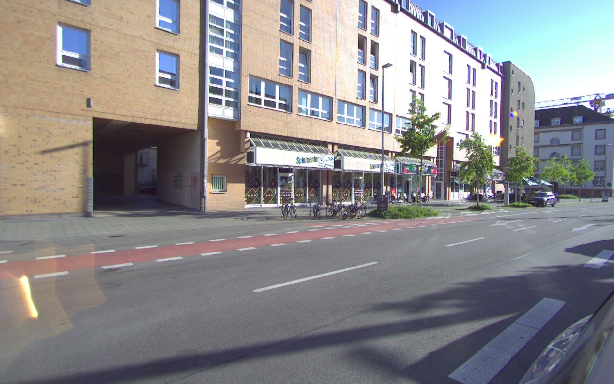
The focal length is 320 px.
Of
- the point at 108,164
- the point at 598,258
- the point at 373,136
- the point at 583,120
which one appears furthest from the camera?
the point at 583,120

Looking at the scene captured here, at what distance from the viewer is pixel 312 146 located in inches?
897

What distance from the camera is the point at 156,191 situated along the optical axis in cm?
2369

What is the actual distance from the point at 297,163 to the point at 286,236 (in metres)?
11.1

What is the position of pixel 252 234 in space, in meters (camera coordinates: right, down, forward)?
(-1.73, 1.51, 10.89)

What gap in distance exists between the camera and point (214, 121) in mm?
18491

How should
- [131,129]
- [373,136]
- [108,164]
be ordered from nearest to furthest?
[131,129], [373,136], [108,164]

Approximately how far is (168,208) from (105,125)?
5.38 meters

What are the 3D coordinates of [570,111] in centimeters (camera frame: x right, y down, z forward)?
(6032, -1674, 7156)

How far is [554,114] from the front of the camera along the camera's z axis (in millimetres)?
73231

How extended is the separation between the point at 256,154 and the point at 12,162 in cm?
1086

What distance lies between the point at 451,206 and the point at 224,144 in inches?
761

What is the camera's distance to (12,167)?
12.4 m

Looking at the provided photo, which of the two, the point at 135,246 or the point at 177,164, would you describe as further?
the point at 177,164

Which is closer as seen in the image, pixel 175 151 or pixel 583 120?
pixel 175 151

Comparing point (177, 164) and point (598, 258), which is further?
point (177, 164)

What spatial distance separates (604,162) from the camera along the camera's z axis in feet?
216

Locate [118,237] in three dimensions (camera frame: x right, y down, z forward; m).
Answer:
(-5.71, 1.46, 9.85)

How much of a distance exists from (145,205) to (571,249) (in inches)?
750

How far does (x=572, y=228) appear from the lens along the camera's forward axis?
41.3ft

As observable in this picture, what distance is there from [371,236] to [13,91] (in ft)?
48.1

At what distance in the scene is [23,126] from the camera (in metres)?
12.6

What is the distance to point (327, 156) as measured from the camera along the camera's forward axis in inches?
900
